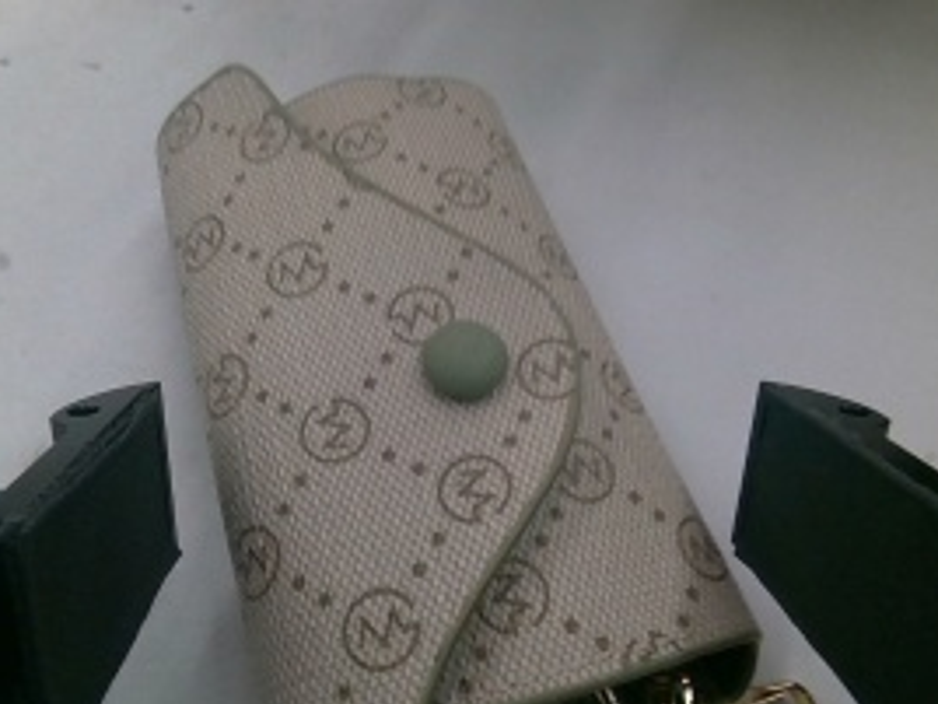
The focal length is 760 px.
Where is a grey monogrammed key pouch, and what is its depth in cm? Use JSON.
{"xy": [484, 576], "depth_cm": 8.1}
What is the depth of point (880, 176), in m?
0.158
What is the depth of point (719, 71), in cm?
17.1
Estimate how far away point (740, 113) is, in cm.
16.5
